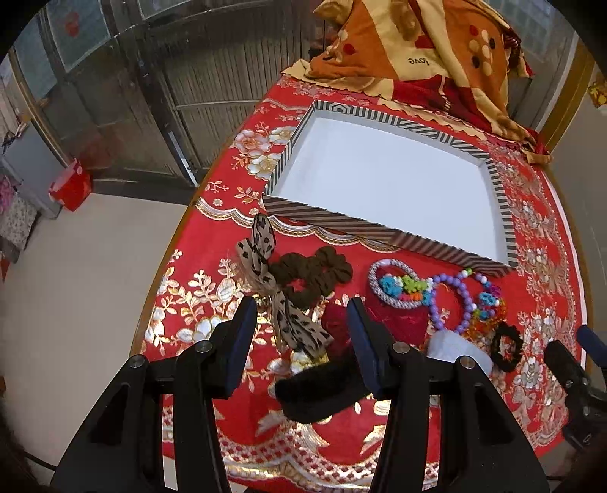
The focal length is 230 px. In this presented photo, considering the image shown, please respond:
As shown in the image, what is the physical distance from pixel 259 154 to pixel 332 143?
0.368ft

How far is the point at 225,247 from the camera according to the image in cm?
25.6

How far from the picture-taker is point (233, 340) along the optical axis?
0.275ft

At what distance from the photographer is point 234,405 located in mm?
181

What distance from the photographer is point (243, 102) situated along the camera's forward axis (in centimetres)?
80.6

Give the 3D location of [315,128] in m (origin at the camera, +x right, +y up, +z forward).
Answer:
(0.025, 0.196, 0.348)

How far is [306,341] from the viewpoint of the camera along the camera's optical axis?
0.580 ft

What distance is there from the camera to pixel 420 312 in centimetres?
20.0

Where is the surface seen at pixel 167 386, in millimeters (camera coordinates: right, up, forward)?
(-48, -50, 64)

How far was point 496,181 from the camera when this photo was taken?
10.52 inches

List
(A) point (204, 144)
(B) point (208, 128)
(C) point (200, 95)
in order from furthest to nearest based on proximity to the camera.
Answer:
(A) point (204, 144) > (B) point (208, 128) > (C) point (200, 95)

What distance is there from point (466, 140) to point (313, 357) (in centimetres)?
49.9

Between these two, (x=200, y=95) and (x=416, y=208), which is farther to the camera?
(x=200, y=95)

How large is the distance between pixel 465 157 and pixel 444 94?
242 mm

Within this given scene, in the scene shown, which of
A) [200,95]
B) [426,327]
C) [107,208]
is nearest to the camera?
[426,327]

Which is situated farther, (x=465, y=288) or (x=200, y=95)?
(x=200, y=95)

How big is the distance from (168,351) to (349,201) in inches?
10.66

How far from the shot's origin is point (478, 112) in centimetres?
37.8

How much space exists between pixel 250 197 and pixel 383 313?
207 mm

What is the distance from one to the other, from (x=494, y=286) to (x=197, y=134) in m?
1.265

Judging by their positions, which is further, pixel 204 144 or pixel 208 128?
pixel 204 144

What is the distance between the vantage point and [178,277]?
0.761ft

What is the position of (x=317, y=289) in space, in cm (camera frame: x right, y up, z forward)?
(1.6, -3.8, 21.4)
